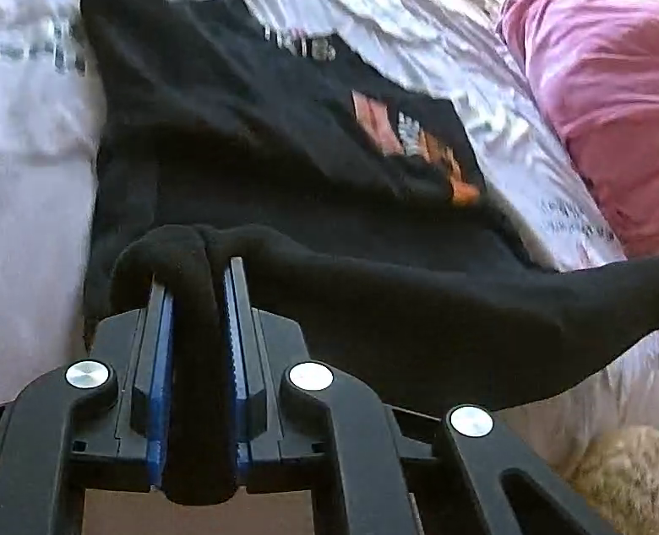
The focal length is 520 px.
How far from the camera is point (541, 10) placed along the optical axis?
932 millimetres

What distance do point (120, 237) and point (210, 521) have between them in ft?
0.44

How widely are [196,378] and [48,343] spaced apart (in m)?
0.12

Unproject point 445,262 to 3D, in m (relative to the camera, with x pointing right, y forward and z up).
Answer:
(0.091, 0.402, 0.002)

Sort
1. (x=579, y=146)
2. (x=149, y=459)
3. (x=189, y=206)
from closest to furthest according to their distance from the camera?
(x=149, y=459)
(x=189, y=206)
(x=579, y=146)

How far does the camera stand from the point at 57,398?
0.07 m

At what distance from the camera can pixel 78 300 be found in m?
0.20

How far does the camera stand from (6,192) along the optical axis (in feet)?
0.66

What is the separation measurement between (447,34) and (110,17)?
26.01 inches

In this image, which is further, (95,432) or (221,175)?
(221,175)

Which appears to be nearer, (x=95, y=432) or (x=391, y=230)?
(x=95, y=432)

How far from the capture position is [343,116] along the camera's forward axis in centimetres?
40.8

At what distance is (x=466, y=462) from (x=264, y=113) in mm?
290

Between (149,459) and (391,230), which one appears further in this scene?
(391,230)

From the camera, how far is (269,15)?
485mm

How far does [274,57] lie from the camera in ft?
1.33

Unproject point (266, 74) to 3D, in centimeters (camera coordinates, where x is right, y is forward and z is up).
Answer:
(-4.5, 36.9, 14.4)

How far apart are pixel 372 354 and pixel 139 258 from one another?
86mm

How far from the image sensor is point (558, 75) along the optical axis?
851 mm

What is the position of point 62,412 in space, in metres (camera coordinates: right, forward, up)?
(-0.036, 0.066, -0.023)

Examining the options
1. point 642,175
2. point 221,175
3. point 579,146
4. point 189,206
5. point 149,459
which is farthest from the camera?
point 579,146

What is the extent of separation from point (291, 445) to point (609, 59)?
0.94 metres

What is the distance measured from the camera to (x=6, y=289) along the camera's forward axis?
7.20 inches
